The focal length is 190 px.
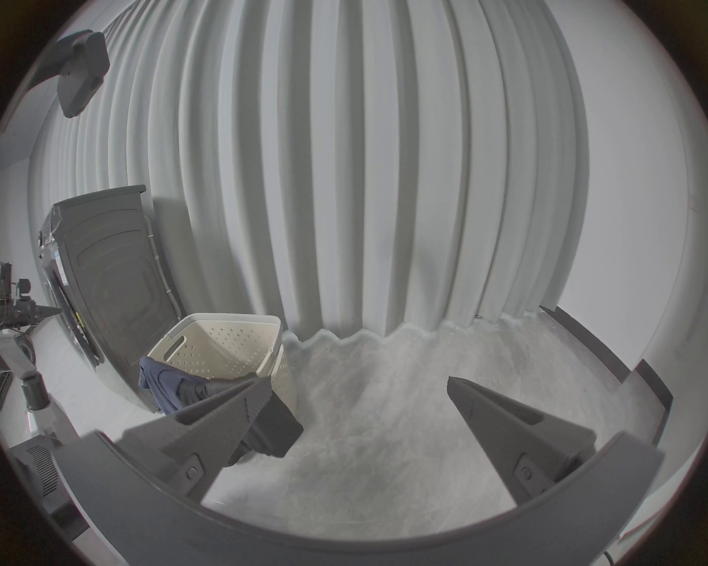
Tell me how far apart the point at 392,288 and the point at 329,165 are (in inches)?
21.59

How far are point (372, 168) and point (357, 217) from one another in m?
0.20

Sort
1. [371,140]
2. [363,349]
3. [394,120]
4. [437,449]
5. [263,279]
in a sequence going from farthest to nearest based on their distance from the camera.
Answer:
[363,349], [263,279], [371,140], [394,120], [437,449]

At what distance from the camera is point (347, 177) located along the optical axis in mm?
639

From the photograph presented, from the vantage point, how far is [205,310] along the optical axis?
86.6 centimetres

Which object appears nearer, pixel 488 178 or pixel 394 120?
pixel 394 120

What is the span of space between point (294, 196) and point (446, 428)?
0.97 metres

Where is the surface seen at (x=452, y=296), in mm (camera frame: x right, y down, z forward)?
(512, 70, 942)

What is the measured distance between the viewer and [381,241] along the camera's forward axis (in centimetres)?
75.4

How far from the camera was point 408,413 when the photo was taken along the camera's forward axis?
22.91 inches

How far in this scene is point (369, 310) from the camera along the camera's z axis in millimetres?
923

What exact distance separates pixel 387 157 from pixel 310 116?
0.34 m

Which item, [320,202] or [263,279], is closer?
[320,202]

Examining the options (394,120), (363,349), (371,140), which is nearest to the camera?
(394,120)

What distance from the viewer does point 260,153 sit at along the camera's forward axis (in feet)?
1.99

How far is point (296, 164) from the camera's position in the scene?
0.61 metres

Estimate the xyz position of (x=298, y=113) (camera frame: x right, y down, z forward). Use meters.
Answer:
(-0.204, -0.614, 0.534)

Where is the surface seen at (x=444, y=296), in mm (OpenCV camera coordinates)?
(428, 62, 863)

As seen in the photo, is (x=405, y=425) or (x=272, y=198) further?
(x=272, y=198)

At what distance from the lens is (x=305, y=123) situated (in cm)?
57.2

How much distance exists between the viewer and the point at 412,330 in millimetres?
996

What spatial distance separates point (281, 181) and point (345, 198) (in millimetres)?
234

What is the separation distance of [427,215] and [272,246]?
66.9 cm
